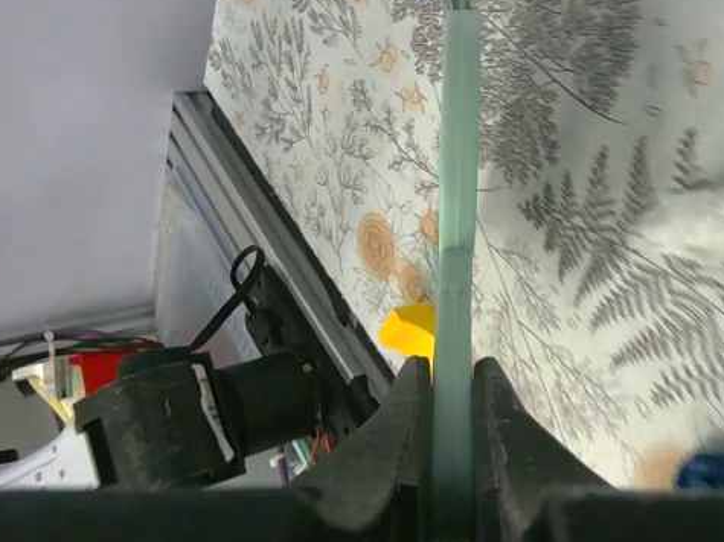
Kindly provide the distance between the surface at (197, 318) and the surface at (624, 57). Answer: 522 mm
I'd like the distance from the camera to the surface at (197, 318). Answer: 672 mm
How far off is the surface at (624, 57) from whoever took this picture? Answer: 234 mm
